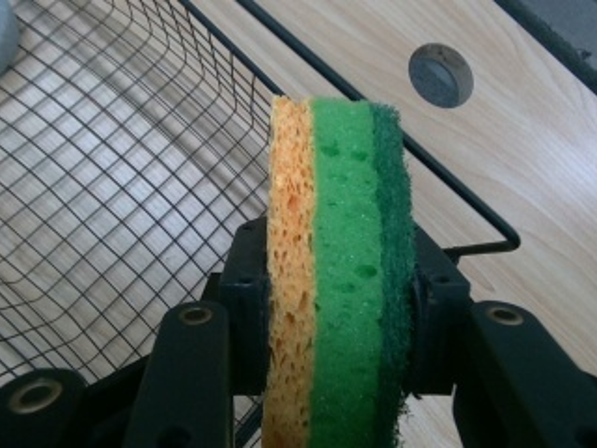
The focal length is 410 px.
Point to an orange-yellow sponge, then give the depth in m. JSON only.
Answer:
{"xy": [290, 260], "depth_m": 0.077}

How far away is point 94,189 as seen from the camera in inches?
8.39

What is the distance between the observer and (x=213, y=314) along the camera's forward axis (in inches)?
2.80

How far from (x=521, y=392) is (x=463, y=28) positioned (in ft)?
0.994

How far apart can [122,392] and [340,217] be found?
48mm

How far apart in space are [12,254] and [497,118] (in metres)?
0.306

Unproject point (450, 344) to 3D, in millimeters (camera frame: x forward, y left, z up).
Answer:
(77, -29, -23)

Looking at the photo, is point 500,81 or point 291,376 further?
point 500,81

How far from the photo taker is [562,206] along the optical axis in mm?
281

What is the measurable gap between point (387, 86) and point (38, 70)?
20.7cm

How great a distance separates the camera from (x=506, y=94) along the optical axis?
0.289 meters

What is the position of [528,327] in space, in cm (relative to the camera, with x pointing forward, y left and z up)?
(6.9, -3.9, -1.7)

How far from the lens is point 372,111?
85 millimetres

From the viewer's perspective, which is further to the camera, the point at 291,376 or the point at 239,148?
the point at 239,148

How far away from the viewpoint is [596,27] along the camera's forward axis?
1159mm

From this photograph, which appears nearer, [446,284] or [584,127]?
[446,284]

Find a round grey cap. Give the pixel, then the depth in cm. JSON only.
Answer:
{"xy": [441, 75], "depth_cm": 29.0}

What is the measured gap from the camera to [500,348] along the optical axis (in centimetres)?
6.3

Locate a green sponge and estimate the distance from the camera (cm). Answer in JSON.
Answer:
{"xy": [355, 243], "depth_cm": 7.6}

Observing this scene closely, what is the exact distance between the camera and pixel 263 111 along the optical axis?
0.786ft
